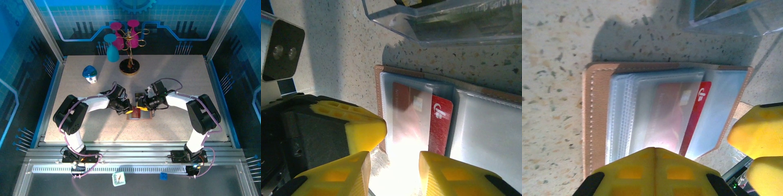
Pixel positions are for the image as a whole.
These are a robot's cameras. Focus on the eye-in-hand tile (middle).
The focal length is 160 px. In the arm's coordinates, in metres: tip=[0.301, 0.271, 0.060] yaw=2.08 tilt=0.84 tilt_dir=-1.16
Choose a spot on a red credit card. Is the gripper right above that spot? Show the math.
Red credit card: at (440, 122)
Spot straight below the gripper: (431, 134)
Offset right in the picture ≈ 0.006 m
Offset up in the picture ≈ 0.011 m
Picture right, in the arm's axes = (cos(yaw), sin(yaw)) = (cos(2.08), sin(2.08)) = (-0.487, 0.873)
Picture up, in the arm's axes = (-sin(yaw), cos(yaw)) = (-0.873, -0.487)
Move = offset right × picture right + offset up × picture up = 0.006 × (-0.487, 0.873) + 0.011 × (-0.873, -0.487) = (-0.013, 0.000) m
Target = tip + move = (0.301, 0.271) + (-0.013, 0.000) = (0.288, 0.271) m
Distance to move = √((-0.013)² + 0.000²) = 0.013 m
Lined up (within 0.02 m)? 0.013 < 0.02, so yes
